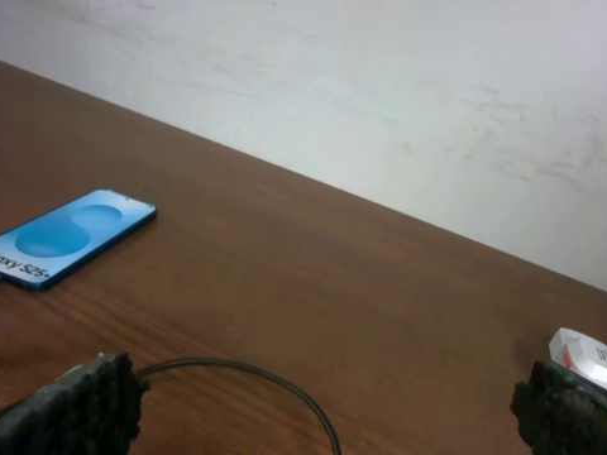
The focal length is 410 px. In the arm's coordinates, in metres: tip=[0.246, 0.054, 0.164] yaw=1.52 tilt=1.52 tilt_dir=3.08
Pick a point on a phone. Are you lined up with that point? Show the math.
Phone: pixel (32, 257)
Where the gripper would land if lowered vertically: below the image
Offset right in the image: about -0.217 m
Offset up in the image: about 0.216 m
Image right, in the arm's axes = (cos(yaw), sin(yaw)) = (cos(1.52), sin(1.52)) = (0.051, 0.999)
Image up, in the arm's axes = (-sin(yaw), cos(yaw)) = (-0.999, 0.051)
Move = offset right * image right + offset up * image up = -0.217 * (0.051, 0.999) + 0.216 * (-0.999, 0.051) = (-0.227, -0.206) m
New position = tip + move = (0.246, 0.054) + (-0.227, -0.206) = (0.019, -0.152) m
Length of the move = sqrt((-0.227)^2 + (-0.206)^2) = 0.307 m
Lined up (within 0.02 m)? 0.307 >= 0.02, so no
